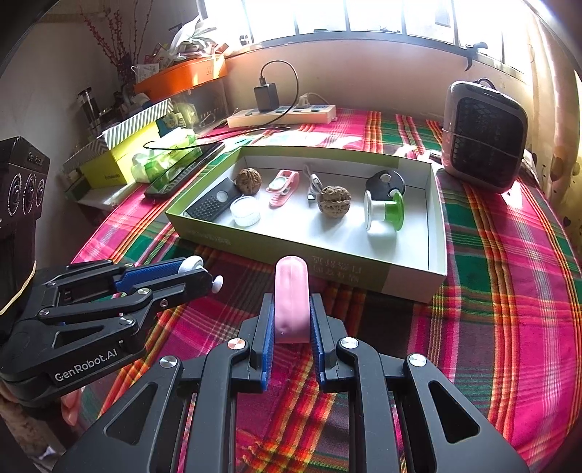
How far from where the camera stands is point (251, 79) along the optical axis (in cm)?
52.5

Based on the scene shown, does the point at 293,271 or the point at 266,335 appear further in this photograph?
the point at 293,271

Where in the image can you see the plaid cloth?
(509, 291)

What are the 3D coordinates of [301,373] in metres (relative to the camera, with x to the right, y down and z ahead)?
(0.007, 0.079, 0.120)

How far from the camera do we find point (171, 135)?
0.364m

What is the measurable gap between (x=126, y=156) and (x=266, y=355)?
505mm

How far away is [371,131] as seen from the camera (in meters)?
0.354

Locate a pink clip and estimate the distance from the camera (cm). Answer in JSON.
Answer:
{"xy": [291, 298], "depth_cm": 11.0}

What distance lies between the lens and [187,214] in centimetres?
20.0

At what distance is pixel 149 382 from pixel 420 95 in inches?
25.30

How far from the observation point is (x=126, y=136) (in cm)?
32.7

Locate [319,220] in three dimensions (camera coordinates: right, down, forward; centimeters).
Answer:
(2.8, -2.2, 20.6)

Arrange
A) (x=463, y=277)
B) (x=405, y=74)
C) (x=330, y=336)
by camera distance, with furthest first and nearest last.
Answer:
(x=405, y=74), (x=463, y=277), (x=330, y=336)

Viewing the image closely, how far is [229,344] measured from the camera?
0.078 m

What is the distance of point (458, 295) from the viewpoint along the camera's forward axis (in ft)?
0.426

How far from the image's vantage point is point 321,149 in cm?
23.9

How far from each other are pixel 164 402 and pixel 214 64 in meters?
0.682

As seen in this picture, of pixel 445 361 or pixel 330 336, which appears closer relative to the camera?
pixel 330 336

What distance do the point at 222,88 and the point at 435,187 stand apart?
65.2 cm
